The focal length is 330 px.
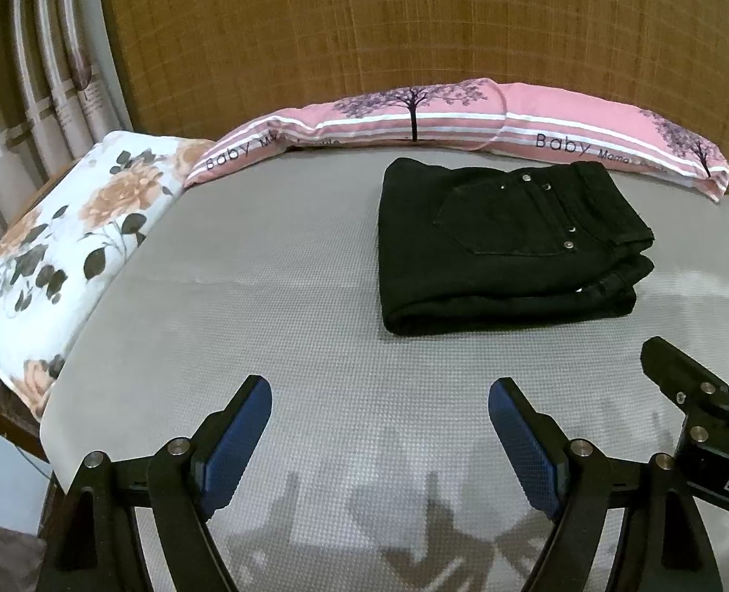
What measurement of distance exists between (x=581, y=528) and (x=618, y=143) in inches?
22.65

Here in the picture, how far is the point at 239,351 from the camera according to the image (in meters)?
0.282

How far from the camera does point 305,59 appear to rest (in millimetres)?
550

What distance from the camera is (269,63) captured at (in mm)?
565

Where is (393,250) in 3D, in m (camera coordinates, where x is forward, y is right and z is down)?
(0.281, 0.025, -0.039)

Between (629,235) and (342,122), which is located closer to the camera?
(629,235)

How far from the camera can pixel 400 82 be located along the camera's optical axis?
0.563 metres

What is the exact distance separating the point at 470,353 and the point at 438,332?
0.032 metres

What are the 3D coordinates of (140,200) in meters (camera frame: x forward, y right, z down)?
(0.446, -0.386, -0.160)

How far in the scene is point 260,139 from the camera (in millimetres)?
500

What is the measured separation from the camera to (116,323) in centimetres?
32.7

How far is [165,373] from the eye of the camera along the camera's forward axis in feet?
0.897

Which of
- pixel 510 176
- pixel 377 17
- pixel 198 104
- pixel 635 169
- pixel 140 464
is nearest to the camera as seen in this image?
pixel 140 464

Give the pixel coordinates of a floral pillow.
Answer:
(63, 229)

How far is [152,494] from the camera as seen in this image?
0.182 feet

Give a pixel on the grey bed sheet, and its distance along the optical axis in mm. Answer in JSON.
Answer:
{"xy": [282, 335], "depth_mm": 288}

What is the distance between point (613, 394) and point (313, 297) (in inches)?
11.33

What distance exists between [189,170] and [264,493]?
0.569 metres

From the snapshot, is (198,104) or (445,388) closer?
(445,388)
